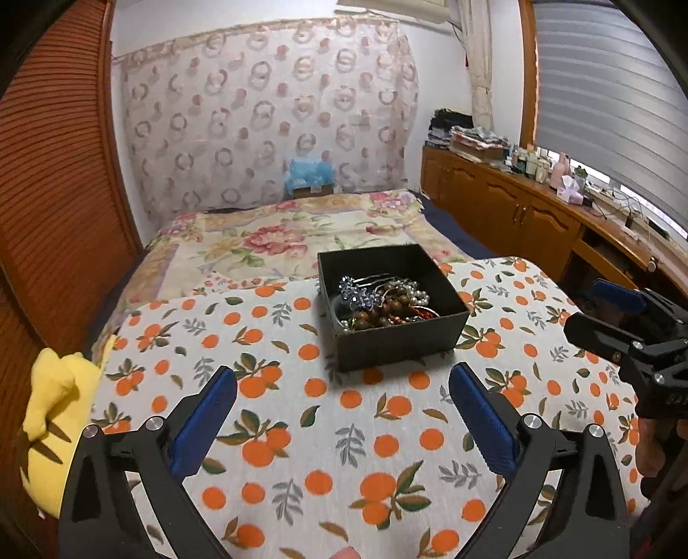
Q: What would you say the width of the black box at (376, 346) is?
1) 5.2in
2) 11.0in
A: 1) 5.2in
Q: From the camera, how far is the patterned cloth at (321, 459)?
1) 4.1in
2) 7.1in
3) 12.2in
4) 2.3in
A: 2) 7.1in
Q: What's the as-the-crow-flies distance from the patterned cloth at (321, 459) to the black box at (376, 346)?
1) 4.2in
2) 6.5in
A: 1) 4.2in
Q: Looking at this photo, what's the depth of the black box at (376, 346)?
1) 8.9in
2) 4.5in
A: 1) 8.9in
